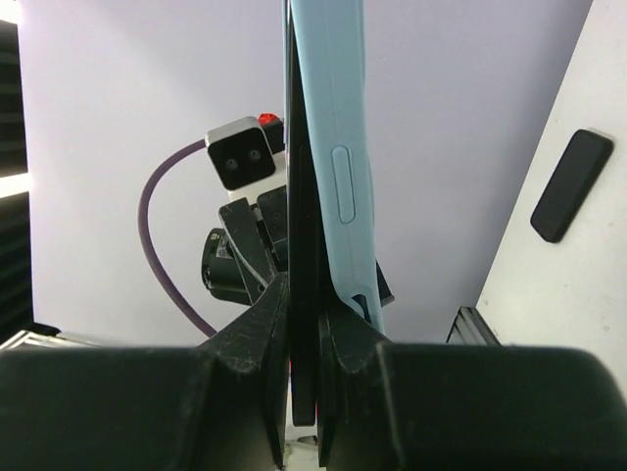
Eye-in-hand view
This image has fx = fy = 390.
I need to know which is nearer the camera, the dark phone at (589, 149) or the light blue phone case at (327, 25). Tell me briefly.
The light blue phone case, I think.

Please, the length of the dark phone at (589, 149) in centimetres? Answer in a sentence.
I'd put the dark phone at (589, 149) at 14.8 centimeters.

I want to know how far the dark phone at (589, 149) is from the light blue phone case at (327, 25). Answer in centimetres. Answer in a sentence.
The distance is about 54.6 centimeters.

